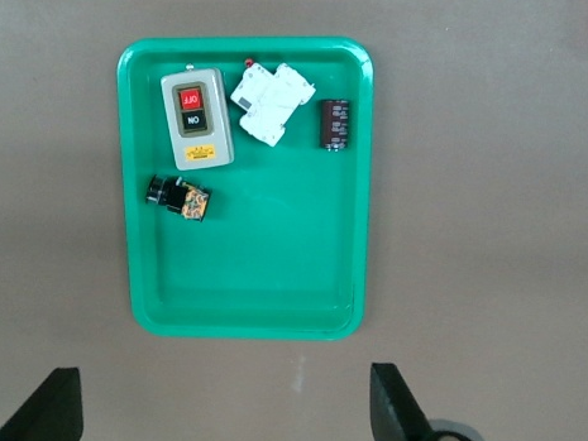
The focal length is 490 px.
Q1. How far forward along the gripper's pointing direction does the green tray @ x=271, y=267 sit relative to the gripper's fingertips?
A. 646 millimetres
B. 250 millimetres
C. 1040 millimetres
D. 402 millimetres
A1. D

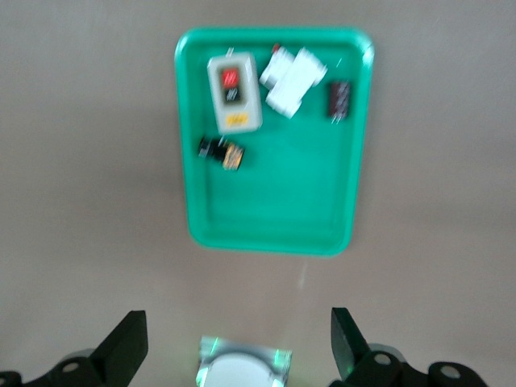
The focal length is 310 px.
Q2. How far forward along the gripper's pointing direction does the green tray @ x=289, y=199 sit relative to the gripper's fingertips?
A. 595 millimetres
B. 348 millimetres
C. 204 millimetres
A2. B

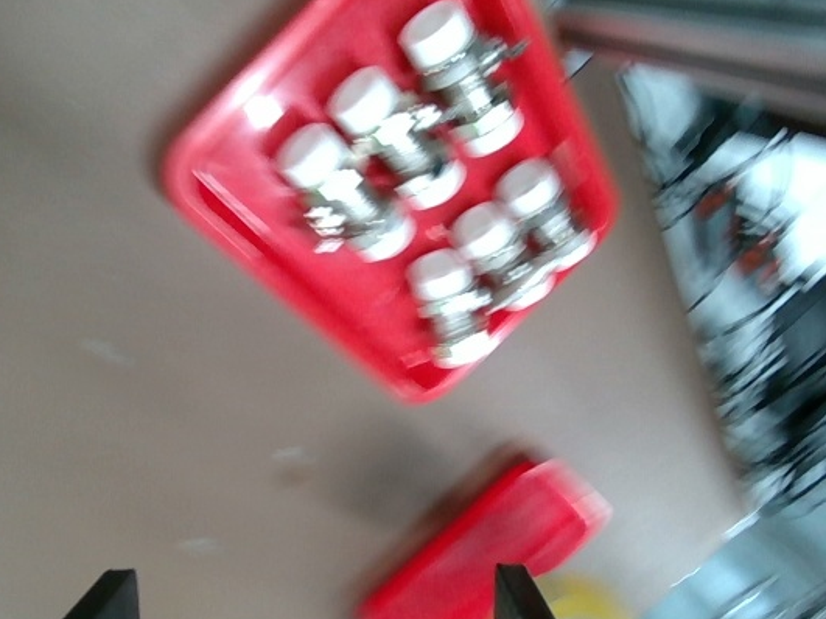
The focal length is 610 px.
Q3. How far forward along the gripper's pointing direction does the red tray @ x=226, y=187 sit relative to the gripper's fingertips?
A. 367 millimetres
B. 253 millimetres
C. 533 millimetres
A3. B

